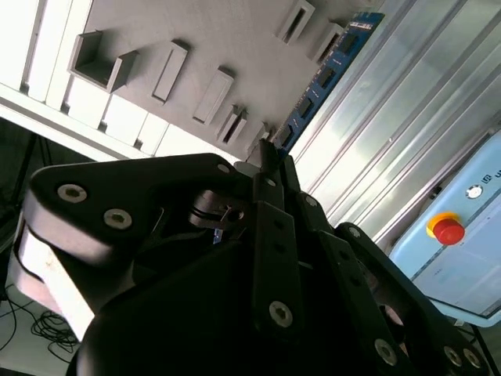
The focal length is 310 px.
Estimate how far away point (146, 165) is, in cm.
9.4
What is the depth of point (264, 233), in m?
0.087
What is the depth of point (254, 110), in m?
0.313
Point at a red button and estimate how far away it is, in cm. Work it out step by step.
Position in the image: (449, 231)
Edges: (438, 221), (458, 241)
Size in the image = sqrt((458 - 438)**2 + (241 - 221)**2) = 28 px
Actual size ~ 3.0 cm
Depth = focal length * actual size / size in the image = 310 * 3.0 / 28 = 33.2 cm
